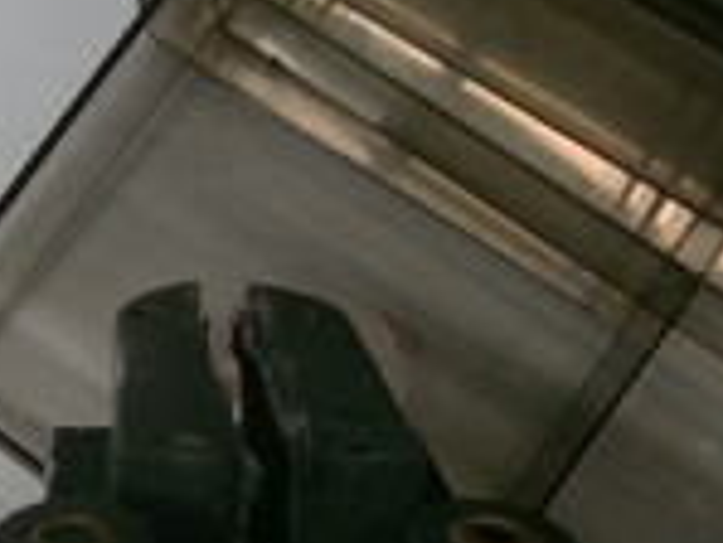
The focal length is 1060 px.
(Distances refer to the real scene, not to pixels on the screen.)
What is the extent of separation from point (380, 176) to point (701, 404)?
0.174 ft

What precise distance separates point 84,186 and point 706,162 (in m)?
0.083

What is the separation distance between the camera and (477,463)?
0.491 ft

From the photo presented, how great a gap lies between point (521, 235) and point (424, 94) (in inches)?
0.96

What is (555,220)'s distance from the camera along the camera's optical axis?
0.157 metres

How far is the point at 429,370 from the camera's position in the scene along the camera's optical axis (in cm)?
15.2

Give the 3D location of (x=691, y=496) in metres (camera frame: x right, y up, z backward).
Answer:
(0.043, -0.030, -0.152)

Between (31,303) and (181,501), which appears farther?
(31,303)

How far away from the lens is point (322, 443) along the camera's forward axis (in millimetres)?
77

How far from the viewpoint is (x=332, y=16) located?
6.21 inches

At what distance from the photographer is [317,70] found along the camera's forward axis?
15.7 cm

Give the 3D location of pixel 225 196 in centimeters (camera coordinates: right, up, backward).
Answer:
(-2.0, 1.1, -15.3)

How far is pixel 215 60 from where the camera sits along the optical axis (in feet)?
0.513

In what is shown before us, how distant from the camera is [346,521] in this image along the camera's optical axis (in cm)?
7.6

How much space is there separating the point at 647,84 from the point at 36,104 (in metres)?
0.090

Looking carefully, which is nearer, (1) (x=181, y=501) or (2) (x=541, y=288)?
(1) (x=181, y=501)

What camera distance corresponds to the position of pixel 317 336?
9.4 cm

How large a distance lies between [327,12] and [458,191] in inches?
1.27

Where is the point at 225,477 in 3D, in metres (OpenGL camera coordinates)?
(-0.010, -0.015, -0.075)

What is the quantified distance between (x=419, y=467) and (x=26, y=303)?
0.086 meters
